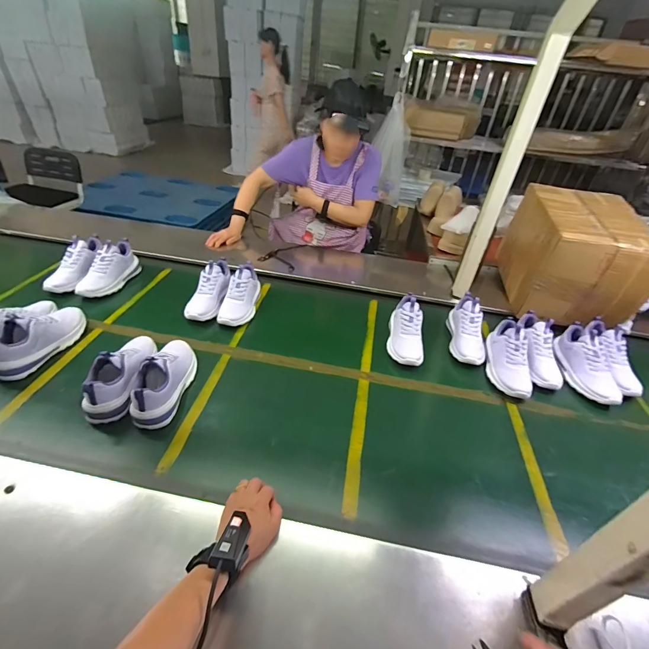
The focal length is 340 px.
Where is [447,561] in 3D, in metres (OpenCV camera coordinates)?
(0.187, 0.359, 0.523)

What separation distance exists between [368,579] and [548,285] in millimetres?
893

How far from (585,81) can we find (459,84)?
0.689 m

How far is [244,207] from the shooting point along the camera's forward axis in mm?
1335

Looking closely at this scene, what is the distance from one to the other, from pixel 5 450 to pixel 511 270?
136.8 centimetres

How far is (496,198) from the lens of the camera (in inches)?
36.37

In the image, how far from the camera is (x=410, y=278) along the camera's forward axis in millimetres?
1505

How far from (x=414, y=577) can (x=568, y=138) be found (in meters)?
2.491

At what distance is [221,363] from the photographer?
32.85 inches

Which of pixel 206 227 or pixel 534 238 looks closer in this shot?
pixel 534 238

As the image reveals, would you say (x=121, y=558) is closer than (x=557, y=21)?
Yes

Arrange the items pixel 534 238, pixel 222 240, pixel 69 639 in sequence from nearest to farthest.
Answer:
pixel 69 639 → pixel 534 238 → pixel 222 240

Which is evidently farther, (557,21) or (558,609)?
(557,21)

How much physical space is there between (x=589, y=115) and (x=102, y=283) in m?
2.749

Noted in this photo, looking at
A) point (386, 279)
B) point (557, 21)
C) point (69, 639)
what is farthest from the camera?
point (386, 279)

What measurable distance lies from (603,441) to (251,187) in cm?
128.0

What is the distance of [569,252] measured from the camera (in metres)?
0.896

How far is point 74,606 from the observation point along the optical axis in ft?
1.414

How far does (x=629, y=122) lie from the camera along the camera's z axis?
202.4 centimetres

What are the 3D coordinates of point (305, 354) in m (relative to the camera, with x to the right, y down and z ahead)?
(-0.083, 0.131, 1.479)

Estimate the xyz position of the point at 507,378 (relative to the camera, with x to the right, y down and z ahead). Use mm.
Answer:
(438, 129, 827)

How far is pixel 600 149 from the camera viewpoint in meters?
2.005

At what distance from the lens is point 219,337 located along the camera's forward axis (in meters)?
0.964
